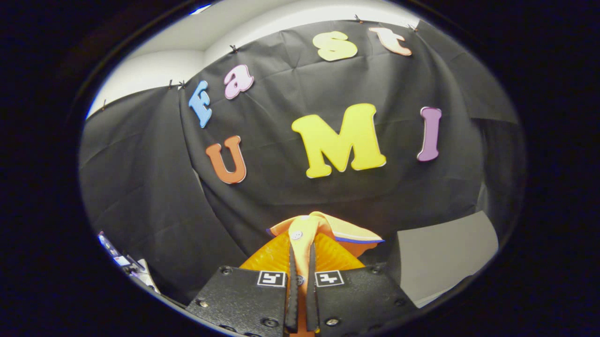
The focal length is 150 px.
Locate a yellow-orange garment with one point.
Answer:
[323,229]

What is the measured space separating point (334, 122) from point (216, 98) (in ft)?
2.301

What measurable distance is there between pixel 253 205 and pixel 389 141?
2.726 feet

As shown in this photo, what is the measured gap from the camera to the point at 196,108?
728 mm

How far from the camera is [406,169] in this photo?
57.7 cm

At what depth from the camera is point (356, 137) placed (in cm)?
58.4

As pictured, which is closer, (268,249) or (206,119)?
(268,249)

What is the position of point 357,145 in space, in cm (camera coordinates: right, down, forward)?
(22.1, -11.8, 59.4)

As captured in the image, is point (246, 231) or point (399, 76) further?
point (246, 231)

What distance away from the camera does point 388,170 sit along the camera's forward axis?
60.3 cm

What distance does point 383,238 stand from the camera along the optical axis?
2.405ft

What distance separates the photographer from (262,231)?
36.52 inches

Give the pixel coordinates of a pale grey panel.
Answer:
(445, 253)

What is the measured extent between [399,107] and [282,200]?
30.40 inches

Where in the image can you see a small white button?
[296, 234]

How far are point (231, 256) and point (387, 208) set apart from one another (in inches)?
46.95

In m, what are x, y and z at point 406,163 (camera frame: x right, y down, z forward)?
(0.460, -0.033, 0.568)

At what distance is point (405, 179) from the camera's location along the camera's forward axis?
1.946ft

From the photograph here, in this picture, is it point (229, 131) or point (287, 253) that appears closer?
point (287, 253)

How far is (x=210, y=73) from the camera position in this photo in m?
0.627
